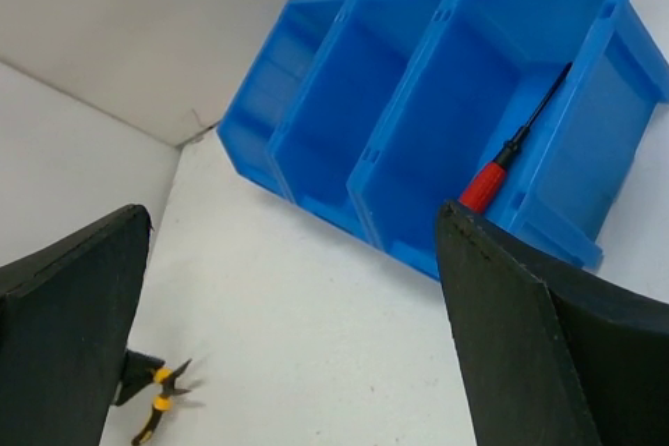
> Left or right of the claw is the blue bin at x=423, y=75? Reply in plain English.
Relative to the gripper, the blue bin at x=423, y=75 is on the right.
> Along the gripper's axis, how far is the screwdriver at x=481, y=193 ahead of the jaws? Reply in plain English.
The fingertips would draw level with the screwdriver at x=481, y=193 after a forward move of 0.180 meters.
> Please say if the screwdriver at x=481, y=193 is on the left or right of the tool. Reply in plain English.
To line up with the screwdriver at x=481, y=193, the gripper must shift right.
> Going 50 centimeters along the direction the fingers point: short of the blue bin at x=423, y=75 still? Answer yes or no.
No
